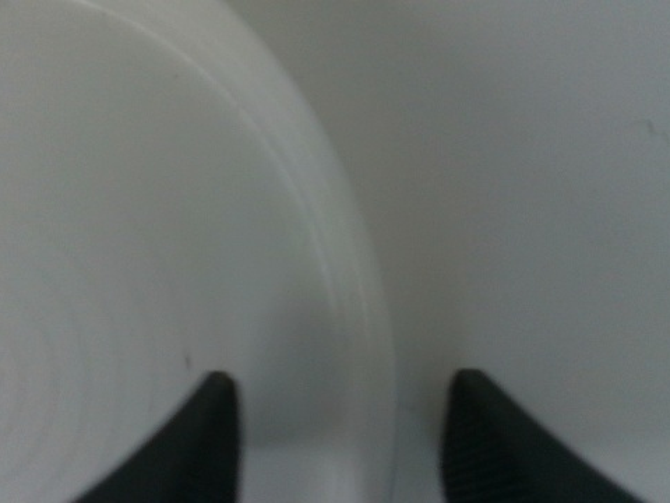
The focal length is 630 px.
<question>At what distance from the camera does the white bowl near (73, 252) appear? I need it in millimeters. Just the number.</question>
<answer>127</answer>
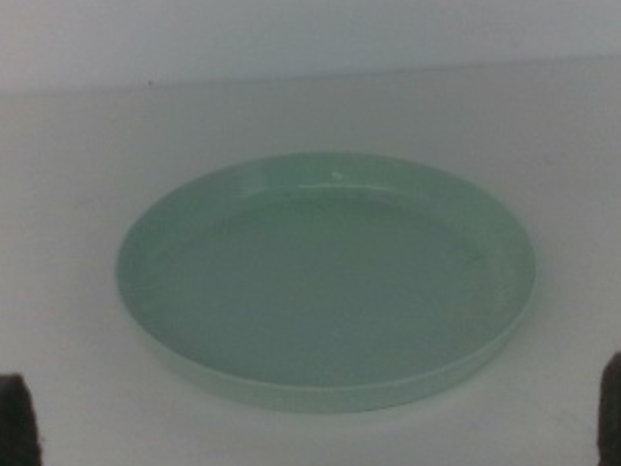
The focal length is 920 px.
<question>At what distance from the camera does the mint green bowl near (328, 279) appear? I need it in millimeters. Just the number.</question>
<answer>421</answer>
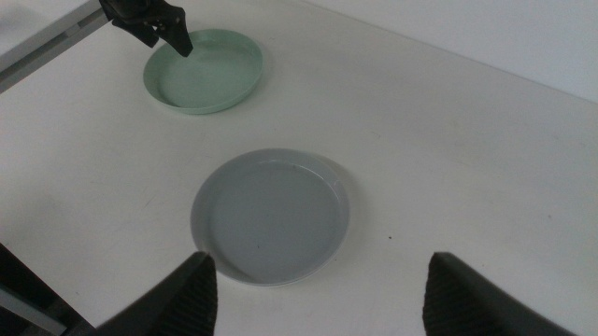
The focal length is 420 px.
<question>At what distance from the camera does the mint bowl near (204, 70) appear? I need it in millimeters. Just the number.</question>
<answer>670</answer>
